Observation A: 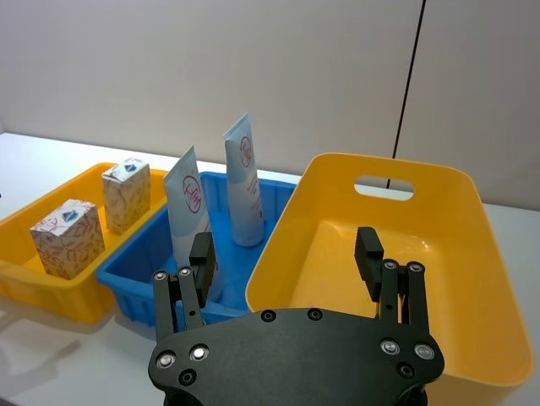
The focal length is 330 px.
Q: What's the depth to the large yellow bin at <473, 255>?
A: About 13.4 inches.
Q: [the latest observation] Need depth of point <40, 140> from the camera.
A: About 30.8 inches.
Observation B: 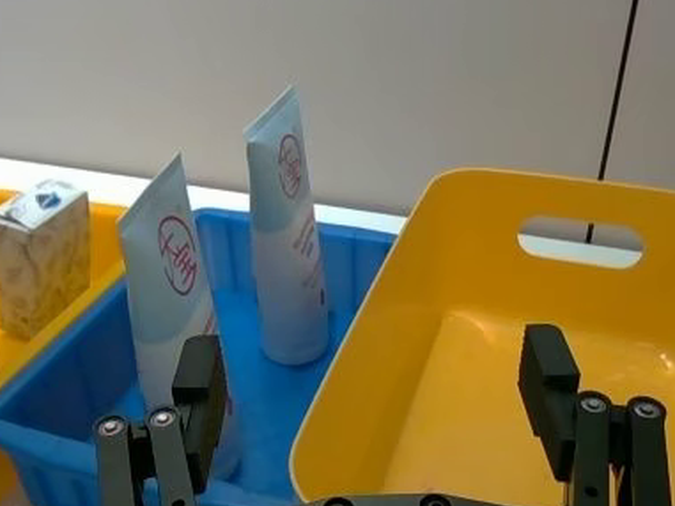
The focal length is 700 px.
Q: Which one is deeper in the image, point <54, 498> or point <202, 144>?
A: Point <202, 144>.
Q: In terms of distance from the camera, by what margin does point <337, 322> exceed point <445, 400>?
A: About 3.1 inches.
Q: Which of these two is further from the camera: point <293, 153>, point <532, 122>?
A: Point <532, 122>.
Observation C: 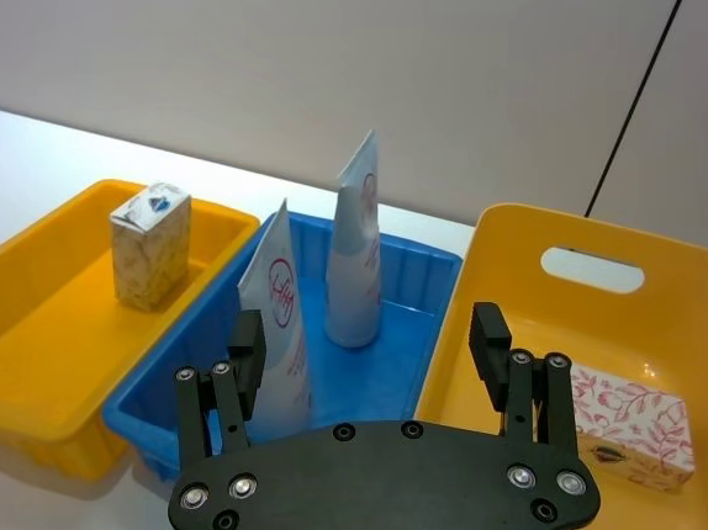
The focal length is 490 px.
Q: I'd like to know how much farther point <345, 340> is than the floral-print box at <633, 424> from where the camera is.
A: About 2.7 inches.
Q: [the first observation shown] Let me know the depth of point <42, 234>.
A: About 13.1 inches.
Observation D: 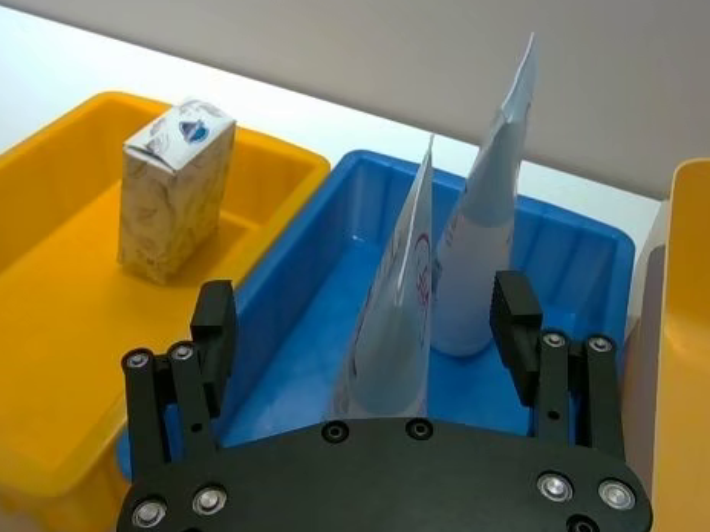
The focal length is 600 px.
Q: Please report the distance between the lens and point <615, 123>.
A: About 18.5 inches.
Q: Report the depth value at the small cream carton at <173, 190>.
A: About 12.0 inches.
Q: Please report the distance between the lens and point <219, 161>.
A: About 13.4 inches.
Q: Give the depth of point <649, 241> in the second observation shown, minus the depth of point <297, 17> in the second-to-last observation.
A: -3.4 inches.
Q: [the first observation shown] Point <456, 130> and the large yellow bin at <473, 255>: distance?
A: About 10.7 inches.
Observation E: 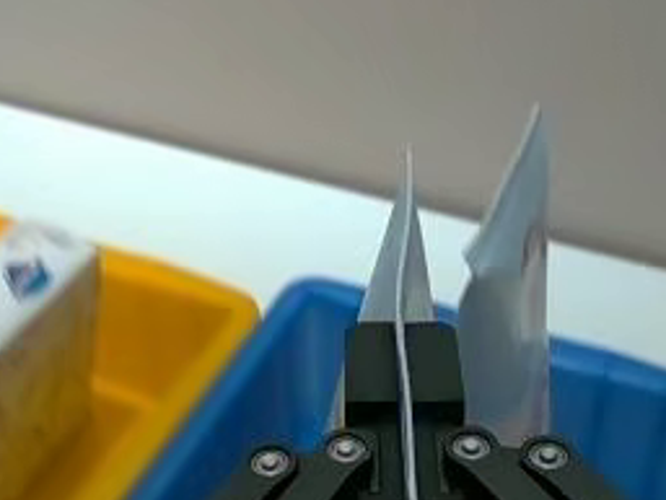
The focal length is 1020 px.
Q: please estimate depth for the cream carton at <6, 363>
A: About 12.9 inches.
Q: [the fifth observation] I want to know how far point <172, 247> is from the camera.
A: About 21.2 inches.
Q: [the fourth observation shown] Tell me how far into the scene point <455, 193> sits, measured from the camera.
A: About 14.1 inches.
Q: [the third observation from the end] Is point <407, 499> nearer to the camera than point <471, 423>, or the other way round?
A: Point <407, 499>.
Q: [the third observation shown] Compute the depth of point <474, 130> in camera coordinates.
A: About 20.1 inches.
